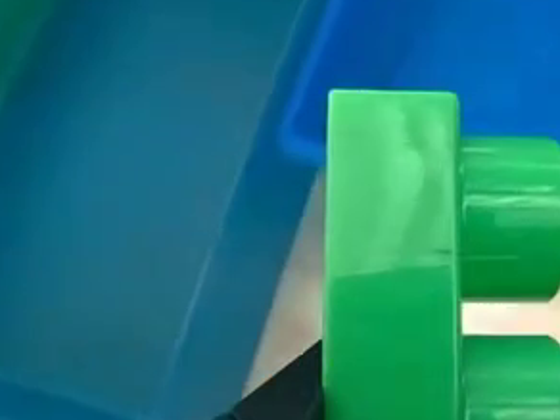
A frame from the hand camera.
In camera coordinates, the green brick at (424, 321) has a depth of 82 mm.
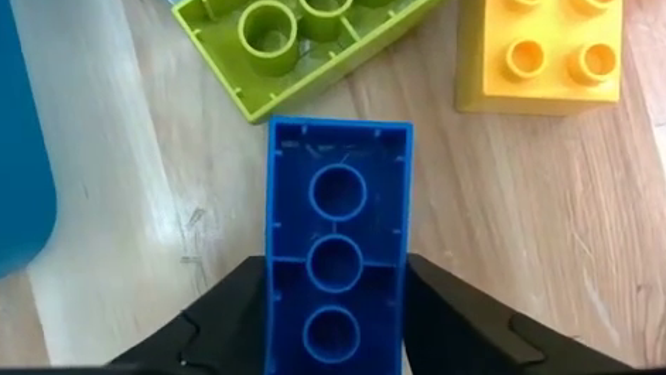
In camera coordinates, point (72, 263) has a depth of 110 mm.
